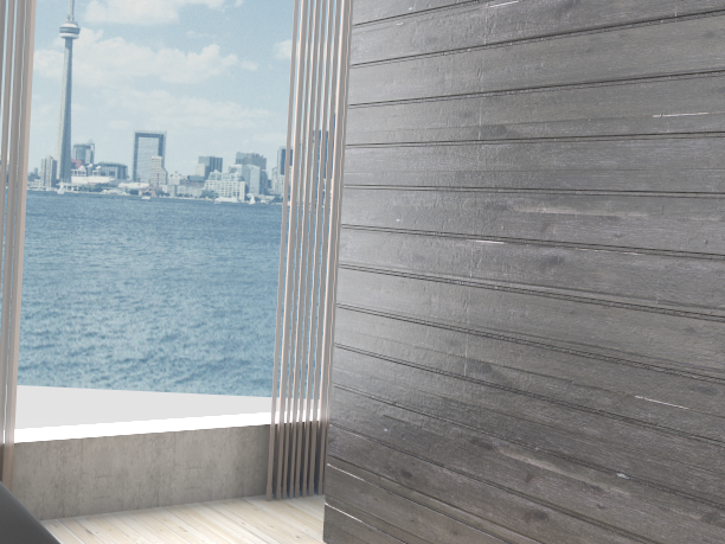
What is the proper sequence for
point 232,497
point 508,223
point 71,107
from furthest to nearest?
point 71,107, point 232,497, point 508,223

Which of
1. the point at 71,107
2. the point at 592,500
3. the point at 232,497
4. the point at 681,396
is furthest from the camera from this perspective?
the point at 71,107

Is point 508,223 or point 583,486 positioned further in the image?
point 508,223

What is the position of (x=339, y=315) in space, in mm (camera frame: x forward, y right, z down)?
(3330, -74, 138)

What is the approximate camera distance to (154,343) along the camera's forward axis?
106 feet

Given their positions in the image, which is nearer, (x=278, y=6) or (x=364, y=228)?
(x=364, y=228)

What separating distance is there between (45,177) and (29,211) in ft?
3.82

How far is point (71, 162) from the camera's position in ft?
104

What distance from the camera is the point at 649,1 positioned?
7.63 feet

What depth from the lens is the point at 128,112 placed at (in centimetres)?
3181

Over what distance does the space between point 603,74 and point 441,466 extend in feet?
3.78

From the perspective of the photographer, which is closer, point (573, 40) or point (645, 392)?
point (645, 392)

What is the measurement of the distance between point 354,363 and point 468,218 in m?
0.68

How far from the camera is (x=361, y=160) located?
324 centimetres

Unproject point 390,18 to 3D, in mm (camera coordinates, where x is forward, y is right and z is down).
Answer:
(3135, 83, -762)

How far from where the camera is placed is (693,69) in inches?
87.7

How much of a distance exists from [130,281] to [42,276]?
8.87ft

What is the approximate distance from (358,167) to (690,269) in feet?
4.20

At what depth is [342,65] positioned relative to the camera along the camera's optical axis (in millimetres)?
3829

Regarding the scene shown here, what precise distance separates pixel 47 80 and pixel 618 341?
3147 cm

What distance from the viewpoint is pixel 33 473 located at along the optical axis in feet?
11.1

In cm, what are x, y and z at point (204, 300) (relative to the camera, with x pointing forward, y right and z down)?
(3237, -489, 87)

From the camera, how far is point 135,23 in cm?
3165
